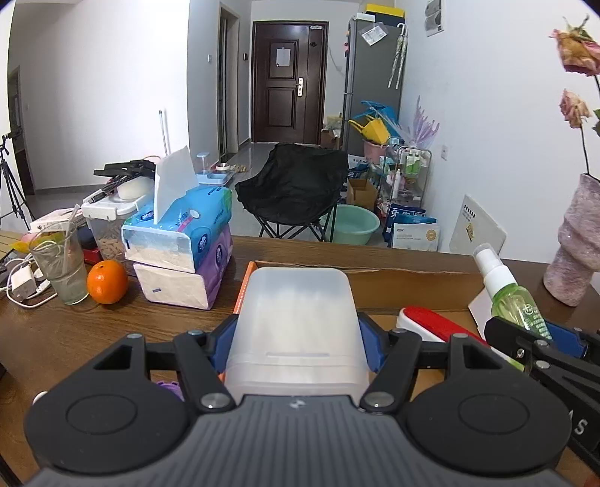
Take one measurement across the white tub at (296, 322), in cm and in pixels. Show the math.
Actual size ≈ 5.3 cm
Opposite edges: (233, 335), (361, 337)
Size in the image = √((361 − 233)² + (337 − 335)²) = 128 px
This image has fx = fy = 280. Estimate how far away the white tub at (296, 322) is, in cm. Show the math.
Distance = focal length × actual size / size in the image = 280 × 5.3 / 128 = 11.6 cm
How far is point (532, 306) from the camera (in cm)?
12.2
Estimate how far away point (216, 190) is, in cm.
36.6
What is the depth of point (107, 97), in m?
2.063
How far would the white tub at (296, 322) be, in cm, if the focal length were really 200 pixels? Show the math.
Distance = focal length × actual size / size in the image = 200 × 5.3 / 128 = 8.3 cm
